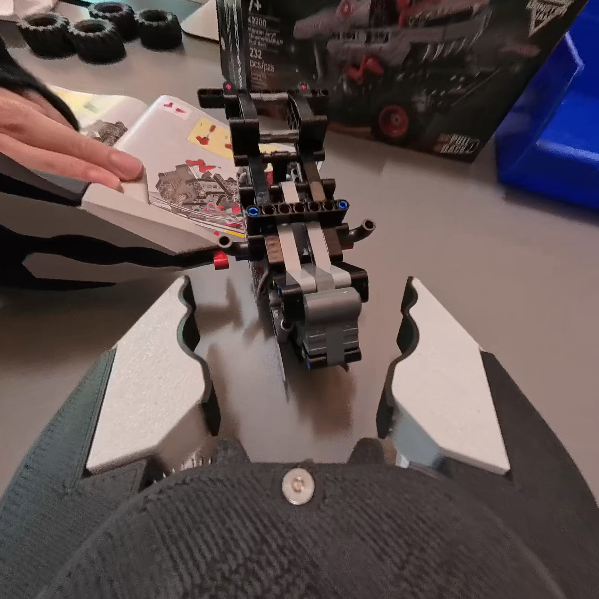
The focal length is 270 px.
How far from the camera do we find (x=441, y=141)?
0.961ft

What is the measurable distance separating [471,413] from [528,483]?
0.051 ft

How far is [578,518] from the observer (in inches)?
1.97

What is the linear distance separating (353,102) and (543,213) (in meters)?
0.226

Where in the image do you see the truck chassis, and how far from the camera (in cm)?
(290, 218), 14.3 cm

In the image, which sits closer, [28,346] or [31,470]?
[31,470]

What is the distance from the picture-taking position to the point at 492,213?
0.272 meters

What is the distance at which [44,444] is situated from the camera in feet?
0.195

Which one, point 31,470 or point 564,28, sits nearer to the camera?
point 31,470

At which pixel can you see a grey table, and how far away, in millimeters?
[465, 253], 244 millimeters

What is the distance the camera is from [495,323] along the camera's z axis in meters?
0.213

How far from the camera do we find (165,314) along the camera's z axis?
0.322ft

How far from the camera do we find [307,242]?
0.491 ft

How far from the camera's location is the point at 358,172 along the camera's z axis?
0.283 metres

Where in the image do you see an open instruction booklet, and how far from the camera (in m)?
(184, 169), 0.250 m

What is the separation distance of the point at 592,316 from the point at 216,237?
29.9 centimetres

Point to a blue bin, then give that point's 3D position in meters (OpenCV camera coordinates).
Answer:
(570, 130), at (0.356, -0.223, 0.356)

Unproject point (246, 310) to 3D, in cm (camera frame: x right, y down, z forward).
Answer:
(-3.9, 0.7, 19.9)

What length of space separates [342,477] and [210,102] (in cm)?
20.9

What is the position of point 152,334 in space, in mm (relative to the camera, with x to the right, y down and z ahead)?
(-48, 11, 89)

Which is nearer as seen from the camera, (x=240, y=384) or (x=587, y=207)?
(x=240, y=384)
